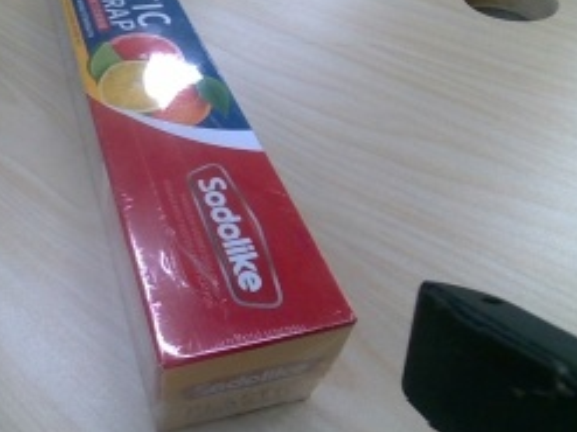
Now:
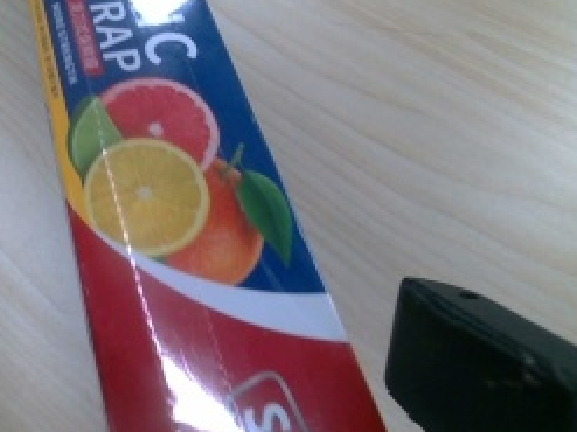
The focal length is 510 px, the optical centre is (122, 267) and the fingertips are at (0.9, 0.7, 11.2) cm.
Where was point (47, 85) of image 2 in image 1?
[73, 40]
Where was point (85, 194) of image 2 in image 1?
[98, 88]
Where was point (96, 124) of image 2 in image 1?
[106, 54]
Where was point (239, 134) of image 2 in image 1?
[198, 59]
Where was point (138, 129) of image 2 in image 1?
[132, 56]
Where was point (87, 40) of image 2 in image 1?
[100, 15]
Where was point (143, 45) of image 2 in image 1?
[136, 18]
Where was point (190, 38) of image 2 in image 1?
[166, 15]
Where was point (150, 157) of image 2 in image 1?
[140, 69]
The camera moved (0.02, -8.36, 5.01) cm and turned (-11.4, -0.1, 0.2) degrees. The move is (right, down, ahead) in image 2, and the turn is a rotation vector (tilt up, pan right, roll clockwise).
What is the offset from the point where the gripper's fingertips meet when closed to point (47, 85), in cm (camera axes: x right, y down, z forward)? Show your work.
In image 1: (73, 40)
Lens distortion: small
Without the rotation = (73, 40) rotated by (11.4, 0.1, -0.2) degrees = (67, -95)
Parallax in y = -95 - 85 = -180 px
Pixels from centre = -95 - 267 = -362 px
Depth = (focal length * move down - pixels from centre * move ahead) / parallax = (510 * (-8.36) - (-362) * 5.01) / (-180) = (-4263.6 - (-1813.62)) / (-180) = -2449.98 / (-180) = 13.6 cm
Right of the camera = (x - centre x) * depth / focal length = (47 - 122) * 13.6 / 510 = -2.0 cm
Down from the camera = (y - centre y) * depth / focal length = (85 - 267) * 13.6 / 510 = -4.9 cm
Offset = (right, down, depth) - fingertips = (-2.0, -4.9, 13.6) - (0.9, 0.7, 11.2) = (-2.9, -5.6, 2.4) cm
Between the fingers? no
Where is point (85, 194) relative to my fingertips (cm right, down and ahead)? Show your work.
In image 1: (98, 88)
Lens distortion: small
Without the rotation = (98, 88) rotated by (11.4, 0.1, -0.2) degrees = (96, -36)
Parallax in y = -36 - 194 = -230 px
Pixels from centre = -36 - 267 = -303 px
Depth = (focal length * move down - pixels from centre * move ahead) / parallax = (510 * (-8.36) - (-303) * 5.01) / (-230) = (-4263.6 - (-1518.03)) / (-230) = -2745.57 / (-230) = 11.9 cm
Right of the camera = (x - centre x) * depth / focal length = (85 - 122) * 11.9 / 510 = -0.9 cm
Down from the camera = (y - centre y) * depth / focal length = (194 - 267) * 11.9 / 510 = -1.7 cm
Offset = (right, down, depth) - fingertips = (-0.9, -1.7, 11.9) - (0.9, 0.7, 11.2) = (-1.8, -2.4, 0.7) cm
Between the fingers? no
